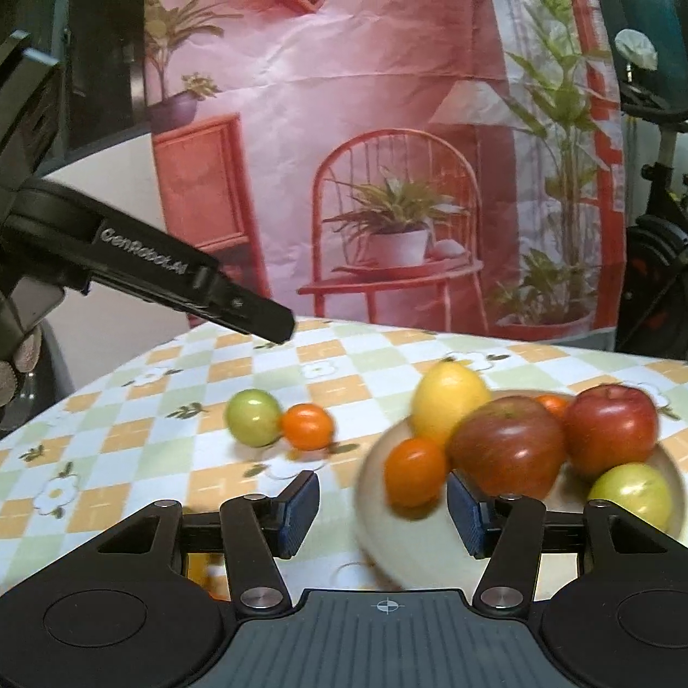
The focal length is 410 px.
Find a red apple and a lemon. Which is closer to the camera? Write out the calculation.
Red apple: pixel (612, 423), depth: about 19.2 cm
Lemon: pixel (451, 391), depth: about 24.5 cm
Compare the depths: 19.2 < 24.5
Closer: red apple
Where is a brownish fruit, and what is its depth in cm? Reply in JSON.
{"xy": [509, 445], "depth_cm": 19.0}
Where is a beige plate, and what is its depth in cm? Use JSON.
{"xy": [424, 554], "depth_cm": 20.1}
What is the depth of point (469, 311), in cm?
102.9
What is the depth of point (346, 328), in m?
0.54
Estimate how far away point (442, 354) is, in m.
0.44
